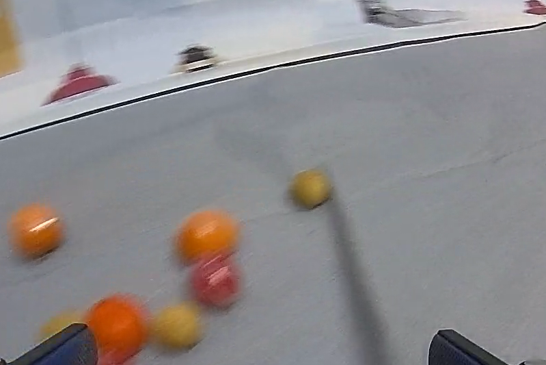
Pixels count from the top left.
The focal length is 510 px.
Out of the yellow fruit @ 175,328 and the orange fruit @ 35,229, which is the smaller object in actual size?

the yellow fruit

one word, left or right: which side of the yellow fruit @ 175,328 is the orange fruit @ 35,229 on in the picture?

left

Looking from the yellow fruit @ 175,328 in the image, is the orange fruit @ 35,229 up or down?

up

